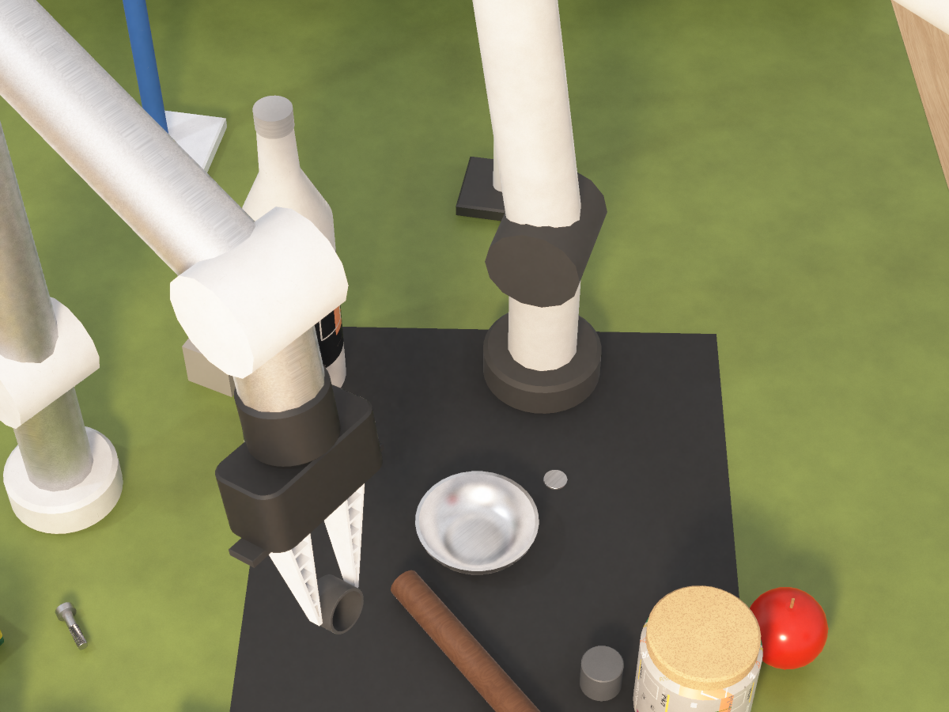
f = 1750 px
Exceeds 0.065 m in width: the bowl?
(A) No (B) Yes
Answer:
B
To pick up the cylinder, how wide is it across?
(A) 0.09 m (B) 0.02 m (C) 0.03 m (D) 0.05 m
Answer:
C
